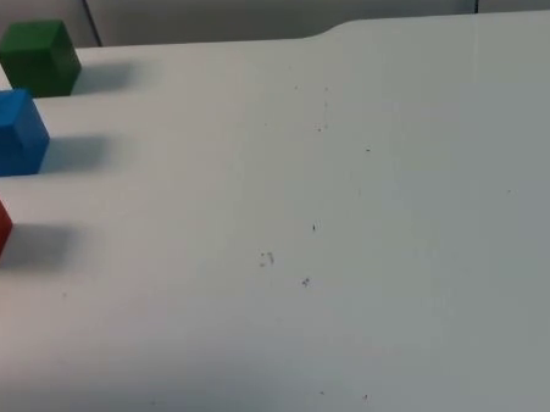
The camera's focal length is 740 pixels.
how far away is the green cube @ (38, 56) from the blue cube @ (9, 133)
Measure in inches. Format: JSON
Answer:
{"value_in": 4.4}
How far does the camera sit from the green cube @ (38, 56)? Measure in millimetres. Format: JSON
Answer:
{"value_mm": 662}
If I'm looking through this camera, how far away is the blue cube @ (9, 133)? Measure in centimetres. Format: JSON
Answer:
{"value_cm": 58.8}
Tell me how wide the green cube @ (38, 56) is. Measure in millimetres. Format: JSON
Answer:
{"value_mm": 69}
